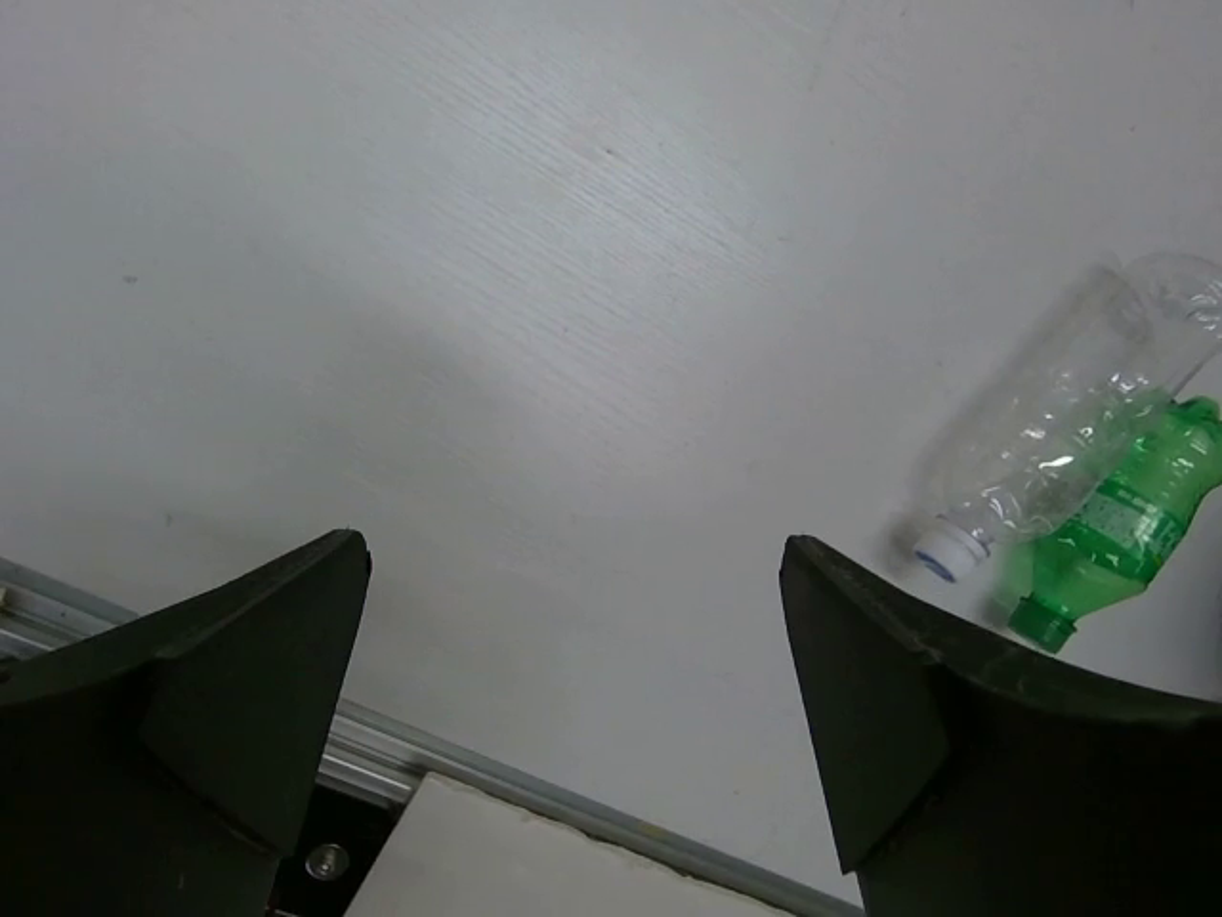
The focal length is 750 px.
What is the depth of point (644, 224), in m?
0.359
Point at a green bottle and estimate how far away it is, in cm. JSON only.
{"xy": [1104, 554], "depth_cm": 40.1}
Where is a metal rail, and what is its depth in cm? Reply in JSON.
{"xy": [375, 759], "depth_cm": 37.6}
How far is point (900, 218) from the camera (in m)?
0.389
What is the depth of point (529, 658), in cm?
38.5
